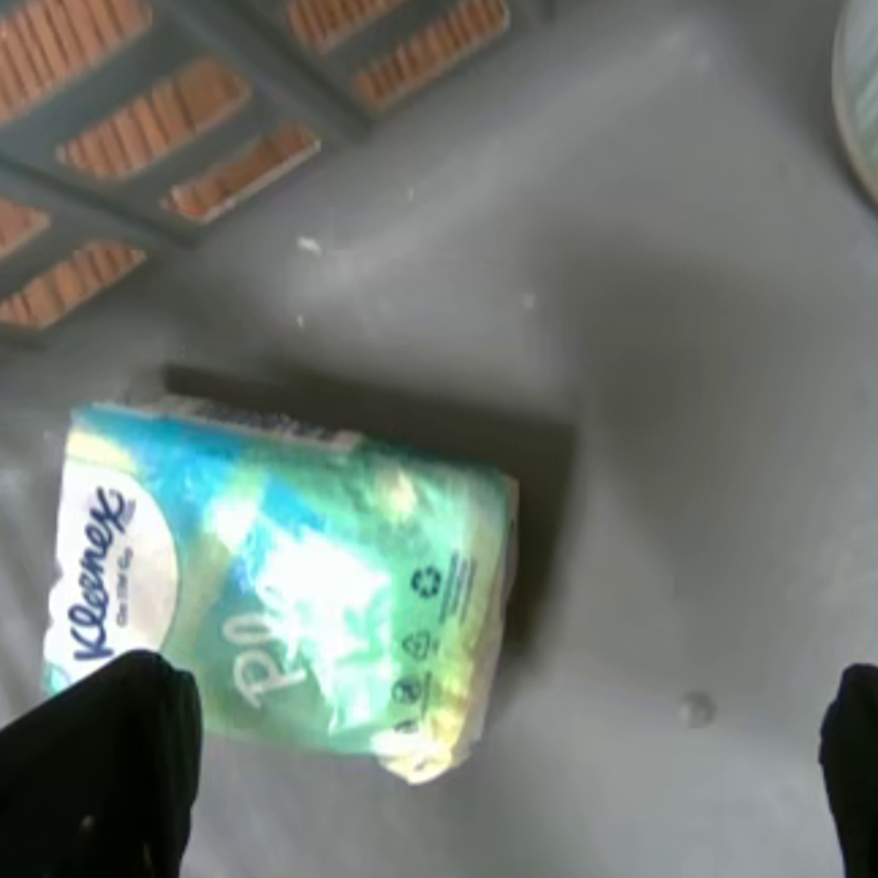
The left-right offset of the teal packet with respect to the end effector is 3.2 cm to the left.
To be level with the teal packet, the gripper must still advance 3.8 cm.
